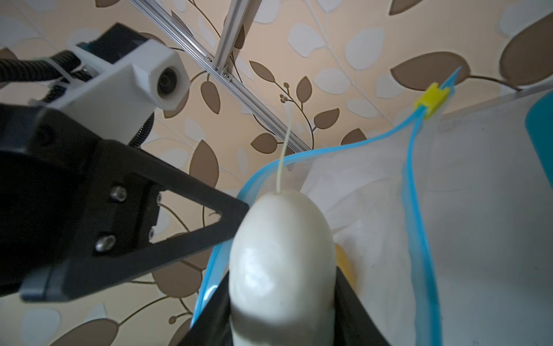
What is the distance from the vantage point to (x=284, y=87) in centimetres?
54.6

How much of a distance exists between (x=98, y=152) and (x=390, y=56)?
0.431 m

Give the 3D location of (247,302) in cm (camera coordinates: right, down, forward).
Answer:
(-1.3, 4.4, 6.8)

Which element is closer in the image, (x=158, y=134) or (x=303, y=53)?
(x=303, y=53)

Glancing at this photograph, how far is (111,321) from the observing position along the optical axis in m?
0.432

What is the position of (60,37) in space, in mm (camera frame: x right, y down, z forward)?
(-516, -284, 449)

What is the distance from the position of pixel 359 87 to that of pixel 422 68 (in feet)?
0.386

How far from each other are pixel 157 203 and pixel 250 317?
0.094 m

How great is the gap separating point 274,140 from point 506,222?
58.0 cm

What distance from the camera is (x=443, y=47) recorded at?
1.017 feet

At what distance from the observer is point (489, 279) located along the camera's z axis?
0.667ft

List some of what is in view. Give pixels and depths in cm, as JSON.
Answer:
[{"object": "white oblong vegetable", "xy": [281, 245], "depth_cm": 7.1}]

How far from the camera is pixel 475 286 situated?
0.209 meters

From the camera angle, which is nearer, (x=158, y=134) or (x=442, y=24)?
(x=442, y=24)

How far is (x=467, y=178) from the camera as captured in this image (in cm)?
27.5

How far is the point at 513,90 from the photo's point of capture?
308mm

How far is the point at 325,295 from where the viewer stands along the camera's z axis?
0.073 meters

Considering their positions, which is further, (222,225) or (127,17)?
(127,17)
